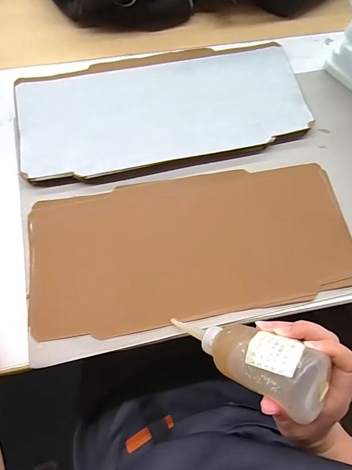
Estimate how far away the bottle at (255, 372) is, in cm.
30.2
